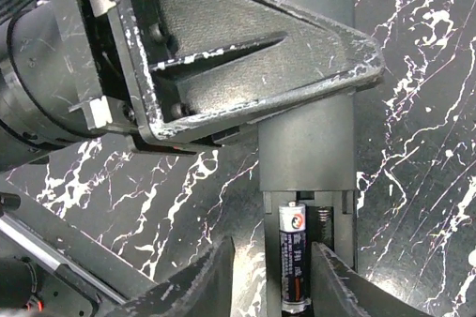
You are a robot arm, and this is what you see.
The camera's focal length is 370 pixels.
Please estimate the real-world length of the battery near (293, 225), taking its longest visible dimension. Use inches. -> 1.7in
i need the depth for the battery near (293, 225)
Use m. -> 0.136m
